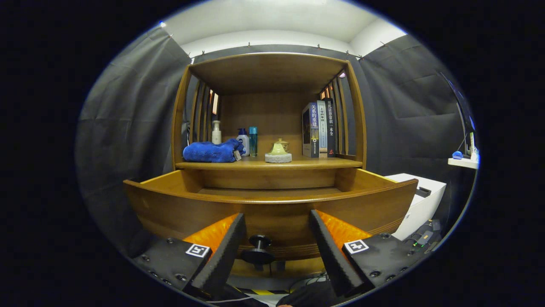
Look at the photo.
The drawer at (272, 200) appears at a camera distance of 14 cm.
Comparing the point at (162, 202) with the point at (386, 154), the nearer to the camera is the point at (162, 202).
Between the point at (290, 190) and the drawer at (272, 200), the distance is 35 cm.
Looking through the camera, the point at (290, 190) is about 48 cm away.
